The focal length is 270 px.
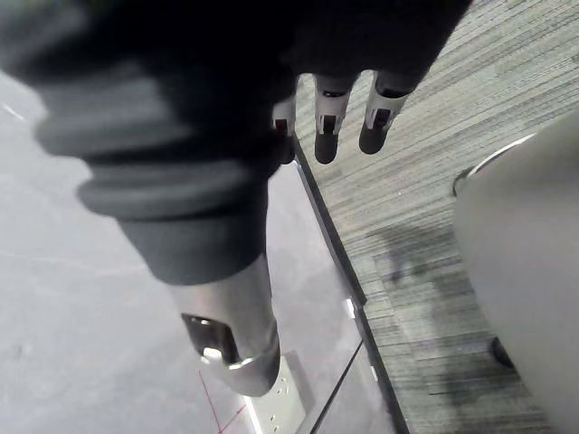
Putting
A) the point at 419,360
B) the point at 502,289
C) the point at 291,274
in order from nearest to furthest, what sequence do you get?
the point at 502,289, the point at 291,274, the point at 419,360

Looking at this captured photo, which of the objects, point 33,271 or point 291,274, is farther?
point 291,274

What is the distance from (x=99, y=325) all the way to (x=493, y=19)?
0.745 m

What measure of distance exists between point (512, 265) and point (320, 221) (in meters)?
0.512

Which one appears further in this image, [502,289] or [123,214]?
[502,289]

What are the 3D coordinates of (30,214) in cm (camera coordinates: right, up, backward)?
(-18.0, 0.8, -19.4)

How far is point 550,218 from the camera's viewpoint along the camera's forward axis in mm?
122

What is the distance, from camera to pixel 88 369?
0.189 m

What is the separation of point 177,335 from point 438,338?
0.546m

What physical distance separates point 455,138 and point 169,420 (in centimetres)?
62.1

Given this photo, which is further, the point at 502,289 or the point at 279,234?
the point at 279,234

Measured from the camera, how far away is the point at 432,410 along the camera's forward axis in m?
0.585

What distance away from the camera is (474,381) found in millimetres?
543

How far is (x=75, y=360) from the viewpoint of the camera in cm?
18.5

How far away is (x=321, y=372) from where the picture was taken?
428 mm

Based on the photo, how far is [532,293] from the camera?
13.2 cm

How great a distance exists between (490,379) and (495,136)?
0.466m

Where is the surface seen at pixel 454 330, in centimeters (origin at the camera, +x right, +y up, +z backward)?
(35.0, -21.3, -55.3)

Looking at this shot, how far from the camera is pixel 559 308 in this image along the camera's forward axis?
12.0cm

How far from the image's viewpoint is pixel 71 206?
219mm

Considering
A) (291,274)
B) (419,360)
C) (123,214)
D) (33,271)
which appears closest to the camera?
(123,214)

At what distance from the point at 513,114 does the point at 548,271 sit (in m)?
0.511

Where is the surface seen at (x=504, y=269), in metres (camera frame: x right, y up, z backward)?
(0.120, -0.024, -0.147)
